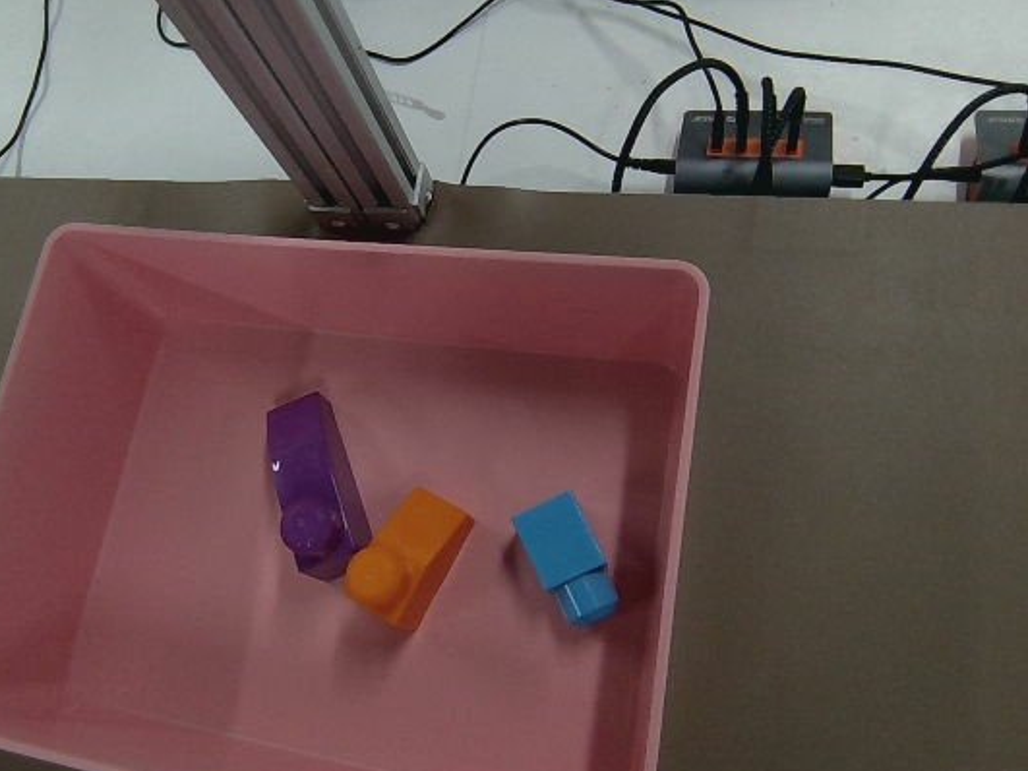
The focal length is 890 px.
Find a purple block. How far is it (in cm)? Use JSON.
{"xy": [324, 527], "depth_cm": 41.3}
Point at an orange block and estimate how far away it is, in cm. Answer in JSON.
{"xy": [397, 572], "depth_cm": 40.1}
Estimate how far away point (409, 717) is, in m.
0.43
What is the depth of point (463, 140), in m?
0.66
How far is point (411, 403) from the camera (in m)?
0.48
